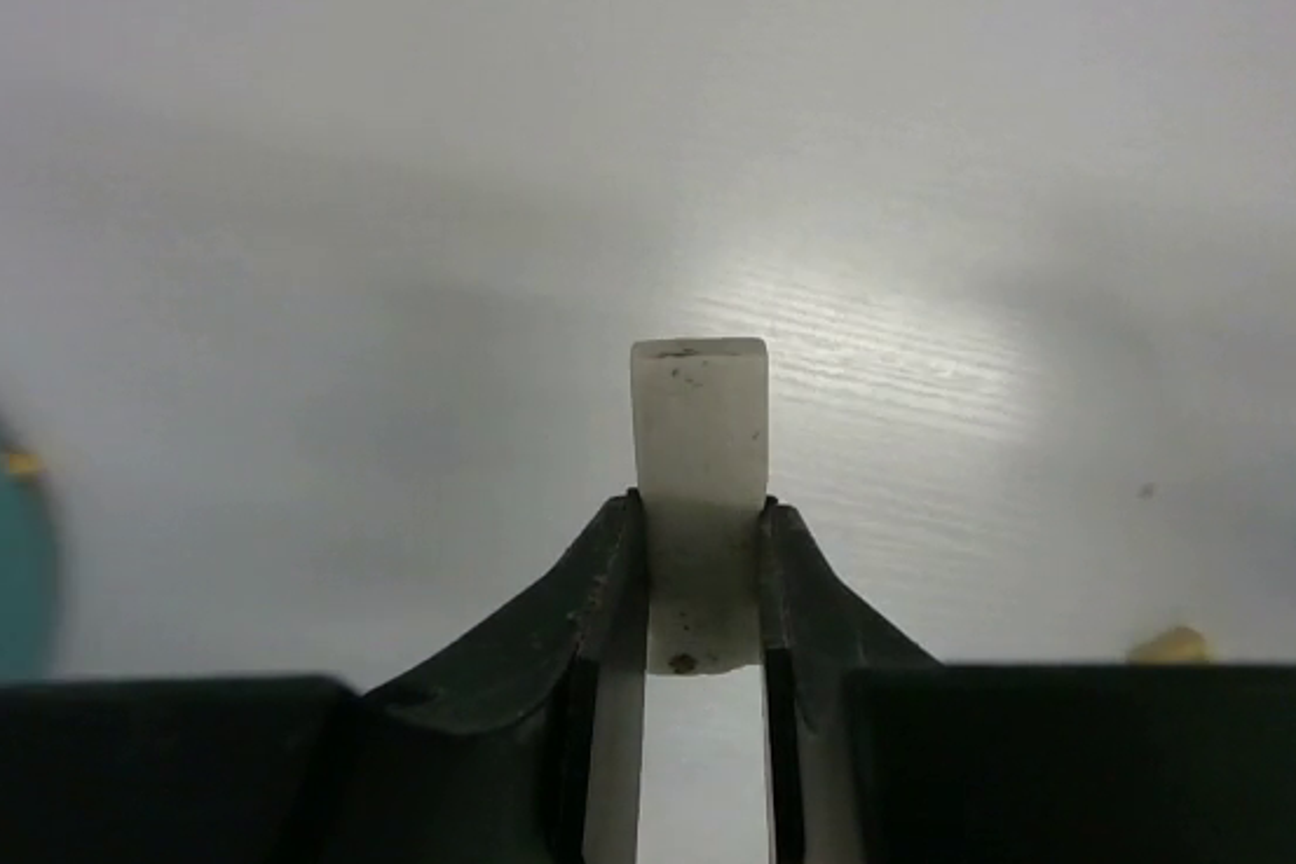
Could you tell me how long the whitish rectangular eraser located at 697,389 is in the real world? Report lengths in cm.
5.3 cm.

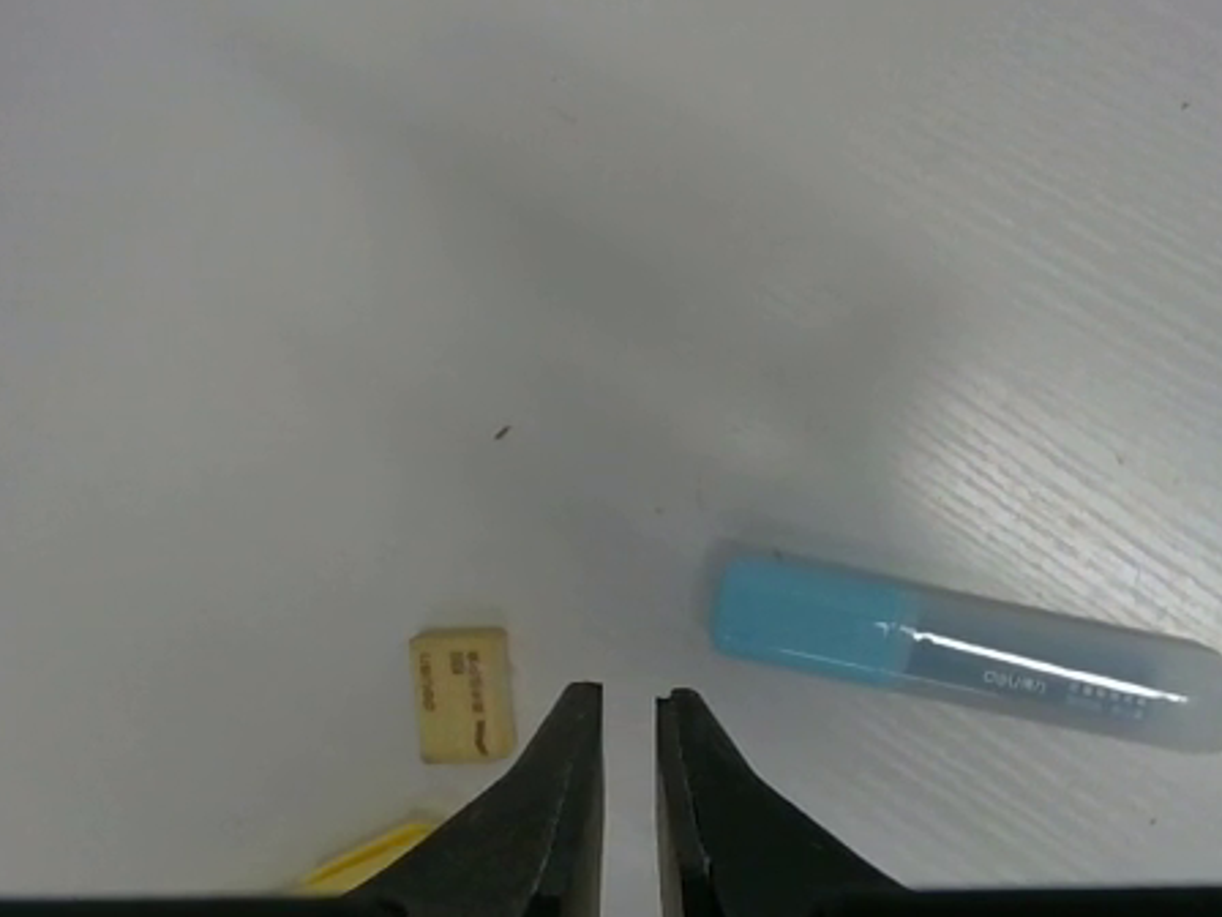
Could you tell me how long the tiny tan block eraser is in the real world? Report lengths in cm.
3.3 cm.

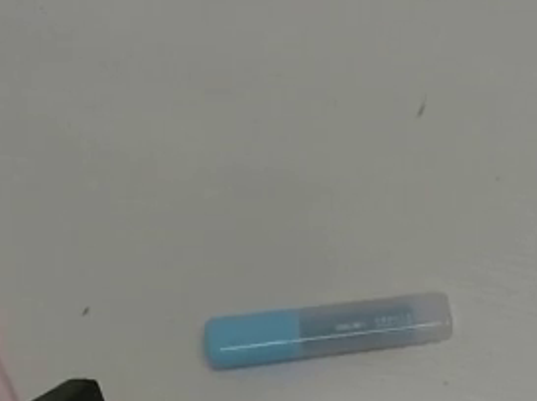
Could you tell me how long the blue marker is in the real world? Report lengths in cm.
11.7 cm.

